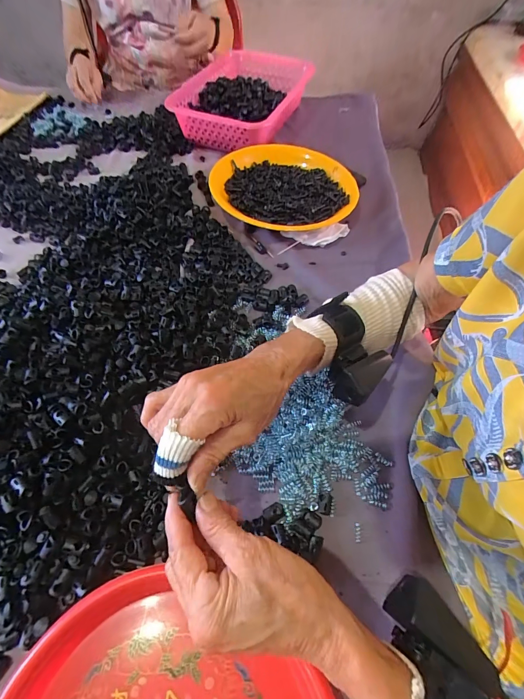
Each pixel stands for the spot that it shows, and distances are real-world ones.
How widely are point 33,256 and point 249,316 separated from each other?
0.352 metres

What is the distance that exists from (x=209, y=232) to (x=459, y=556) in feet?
1.647

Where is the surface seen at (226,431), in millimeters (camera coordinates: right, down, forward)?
(-25, 57, 227)

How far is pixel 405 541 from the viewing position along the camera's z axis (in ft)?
1.020

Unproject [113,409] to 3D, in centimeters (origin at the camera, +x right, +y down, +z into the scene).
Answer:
(-15.3, 6.2, 33.4)

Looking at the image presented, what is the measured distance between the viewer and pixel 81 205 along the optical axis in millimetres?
519

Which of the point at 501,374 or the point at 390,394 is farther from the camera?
the point at 390,394

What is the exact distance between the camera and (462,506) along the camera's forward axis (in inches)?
11.33

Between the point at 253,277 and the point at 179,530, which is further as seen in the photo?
the point at 253,277

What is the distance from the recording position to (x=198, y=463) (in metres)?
0.224

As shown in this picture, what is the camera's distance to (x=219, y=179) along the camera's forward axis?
0.557m

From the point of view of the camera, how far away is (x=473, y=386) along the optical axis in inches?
10.98

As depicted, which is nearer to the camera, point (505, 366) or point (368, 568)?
point (505, 366)

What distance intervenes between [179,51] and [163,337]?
724 mm

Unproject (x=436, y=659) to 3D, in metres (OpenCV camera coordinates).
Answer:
(0.107, 0.190, 0.199)

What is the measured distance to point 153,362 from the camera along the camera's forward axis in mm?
361

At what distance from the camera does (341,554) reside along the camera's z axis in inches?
12.07

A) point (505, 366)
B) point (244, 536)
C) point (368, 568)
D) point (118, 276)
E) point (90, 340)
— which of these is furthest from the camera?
point (118, 276)

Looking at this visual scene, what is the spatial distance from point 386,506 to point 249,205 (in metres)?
0.467

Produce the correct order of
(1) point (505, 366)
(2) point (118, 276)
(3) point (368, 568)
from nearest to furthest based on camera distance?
(1) point (505, 366), (3) point (368, 568), (2) point (118, 276)

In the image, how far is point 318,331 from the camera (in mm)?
287

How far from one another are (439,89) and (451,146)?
395 mm

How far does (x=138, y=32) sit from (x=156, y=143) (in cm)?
48.3
